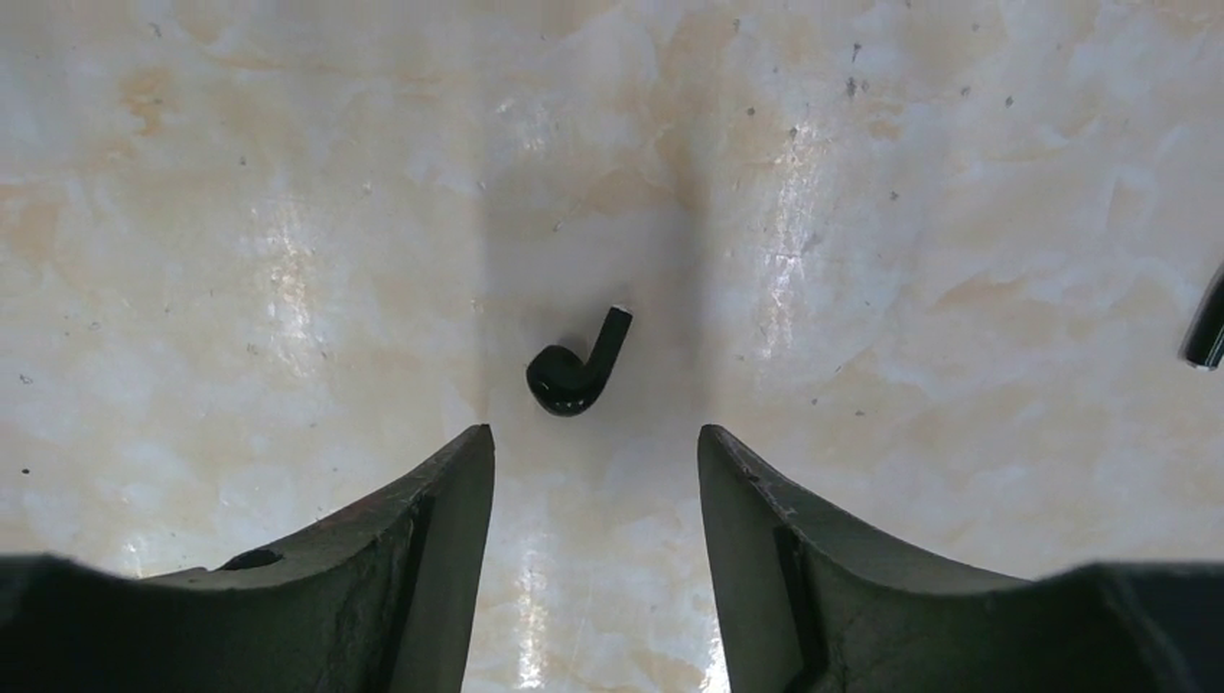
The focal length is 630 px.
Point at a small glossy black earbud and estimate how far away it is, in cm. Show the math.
Location: (567, 381)
Edge pixels: (540, 403), (630, 314)
Apparent size = √((630 − 540)² + (403 − 314)²) = 127 px
True size ≈ 3.3 cm
Distance from the camera = focal length × true size ÷ apparent size = 630 × 3.3 ÷ 127 = 16.4 cm
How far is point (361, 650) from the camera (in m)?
0.068
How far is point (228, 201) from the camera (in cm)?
14.9
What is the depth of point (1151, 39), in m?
0.131
